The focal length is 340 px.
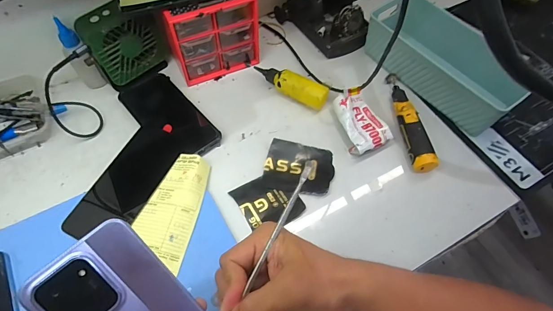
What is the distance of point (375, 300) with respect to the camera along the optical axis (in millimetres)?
290

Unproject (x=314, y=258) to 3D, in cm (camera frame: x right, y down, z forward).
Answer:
(3.2, 8.6, 28.0)

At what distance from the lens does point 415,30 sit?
0.58 metres

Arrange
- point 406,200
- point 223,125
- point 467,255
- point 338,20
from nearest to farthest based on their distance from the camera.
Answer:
point 406,200
point 223,125
point 338,20
point 467,255

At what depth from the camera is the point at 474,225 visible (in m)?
0.43

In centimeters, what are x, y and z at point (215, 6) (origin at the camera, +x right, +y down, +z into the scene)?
(-8.1, -19.7, 44.8)

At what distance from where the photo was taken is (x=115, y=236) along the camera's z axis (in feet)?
0.81

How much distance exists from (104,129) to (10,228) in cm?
16.3

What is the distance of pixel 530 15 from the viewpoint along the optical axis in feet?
2.09

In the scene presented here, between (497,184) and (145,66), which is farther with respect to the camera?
(145,66)

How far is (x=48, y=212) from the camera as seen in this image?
16.49 inches

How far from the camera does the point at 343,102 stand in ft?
1.57

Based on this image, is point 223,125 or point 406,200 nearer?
point 406,200

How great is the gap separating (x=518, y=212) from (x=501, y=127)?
1.02 meters

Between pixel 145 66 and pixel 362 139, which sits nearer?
pixel 362 139

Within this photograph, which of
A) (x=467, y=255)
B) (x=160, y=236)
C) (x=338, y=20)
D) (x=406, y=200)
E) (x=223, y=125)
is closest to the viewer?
(x=160, y=236)

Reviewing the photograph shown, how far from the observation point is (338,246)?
410mm

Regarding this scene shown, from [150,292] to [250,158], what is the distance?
0.24m

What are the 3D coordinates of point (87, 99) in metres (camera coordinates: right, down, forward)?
(-0.283, -0.084, 0.509)

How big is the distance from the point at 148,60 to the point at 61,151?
0.585 ft

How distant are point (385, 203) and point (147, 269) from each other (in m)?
0.29

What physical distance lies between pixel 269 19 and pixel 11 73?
1.349 feet

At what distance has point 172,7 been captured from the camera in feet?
1.44
